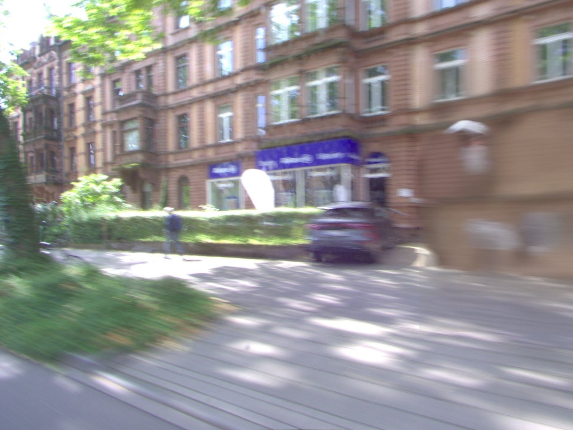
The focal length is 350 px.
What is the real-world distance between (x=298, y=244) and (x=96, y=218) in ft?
37.1

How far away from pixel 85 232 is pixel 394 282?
16.4 m

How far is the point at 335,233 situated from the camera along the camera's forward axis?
369 inches

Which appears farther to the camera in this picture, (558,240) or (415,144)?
(415,144)

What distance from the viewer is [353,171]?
16.1 metres

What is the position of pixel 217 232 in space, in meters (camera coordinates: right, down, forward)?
(-2.54, 0.61, 13.06)

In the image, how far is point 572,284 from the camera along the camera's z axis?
649cm

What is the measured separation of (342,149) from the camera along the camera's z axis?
1500cm

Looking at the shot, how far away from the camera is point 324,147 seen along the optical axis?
15.4 meters

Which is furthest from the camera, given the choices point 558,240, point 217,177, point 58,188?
point 58,188

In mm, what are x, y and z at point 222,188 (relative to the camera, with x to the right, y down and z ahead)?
(-3932, -1560, 21979)

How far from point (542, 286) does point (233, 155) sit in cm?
1652

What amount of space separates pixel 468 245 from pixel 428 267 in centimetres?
559

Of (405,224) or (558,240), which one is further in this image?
(405,224)

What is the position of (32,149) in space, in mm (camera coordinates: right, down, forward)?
(-22537, -5557, 32203)

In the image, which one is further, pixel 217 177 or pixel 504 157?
pixel 217 177

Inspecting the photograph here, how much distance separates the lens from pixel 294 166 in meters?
16.3

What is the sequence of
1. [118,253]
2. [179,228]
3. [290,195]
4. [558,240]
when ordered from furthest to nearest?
[290,195], [118,253], [179,228], [558,240]

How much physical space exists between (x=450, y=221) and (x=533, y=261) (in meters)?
6.72

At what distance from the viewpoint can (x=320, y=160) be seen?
51.0ft

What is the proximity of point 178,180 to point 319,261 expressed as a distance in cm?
1566

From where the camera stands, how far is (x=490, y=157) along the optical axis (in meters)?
13.9

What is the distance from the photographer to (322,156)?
15.5m
